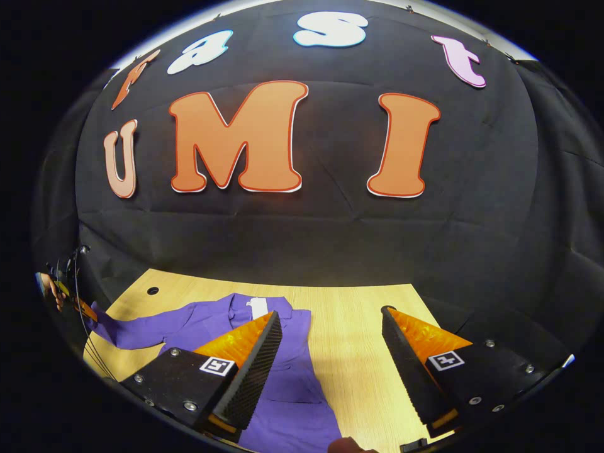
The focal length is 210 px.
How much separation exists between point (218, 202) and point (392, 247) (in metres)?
0.517

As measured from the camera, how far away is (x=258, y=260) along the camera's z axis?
2.045 feet

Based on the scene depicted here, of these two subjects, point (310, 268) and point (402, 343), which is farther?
point (310, 268)

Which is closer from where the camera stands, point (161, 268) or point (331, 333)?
point (331, 333)

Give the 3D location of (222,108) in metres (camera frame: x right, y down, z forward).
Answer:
(-0.191, -0.303, 0.366)

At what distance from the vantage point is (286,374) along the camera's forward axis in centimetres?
32.8

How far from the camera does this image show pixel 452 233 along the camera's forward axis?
51.3 cm

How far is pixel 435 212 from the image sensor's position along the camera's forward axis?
485mm

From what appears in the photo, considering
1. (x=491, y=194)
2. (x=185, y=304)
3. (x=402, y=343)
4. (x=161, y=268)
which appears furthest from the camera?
(x=161, y=268)

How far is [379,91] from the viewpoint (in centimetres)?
33.1

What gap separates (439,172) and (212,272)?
0.796 m

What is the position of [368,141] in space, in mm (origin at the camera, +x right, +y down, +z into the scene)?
(142, -218, 401)

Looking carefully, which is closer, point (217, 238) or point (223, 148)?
point (223, 148)

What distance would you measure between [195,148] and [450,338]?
1.859 feet

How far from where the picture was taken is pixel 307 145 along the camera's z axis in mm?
415

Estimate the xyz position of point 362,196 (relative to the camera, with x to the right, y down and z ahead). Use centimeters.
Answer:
(14.7, -8.4, 47.8)

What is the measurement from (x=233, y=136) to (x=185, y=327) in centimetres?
59.0

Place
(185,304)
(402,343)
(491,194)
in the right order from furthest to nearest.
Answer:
(185,304) → (491,194) → (402,343)

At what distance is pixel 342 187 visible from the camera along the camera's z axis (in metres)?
0.468

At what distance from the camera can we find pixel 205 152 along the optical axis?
1.390 feet

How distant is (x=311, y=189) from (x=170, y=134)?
416 mm

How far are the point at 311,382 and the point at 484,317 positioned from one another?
2.882ft

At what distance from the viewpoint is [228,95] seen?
1.145 feet
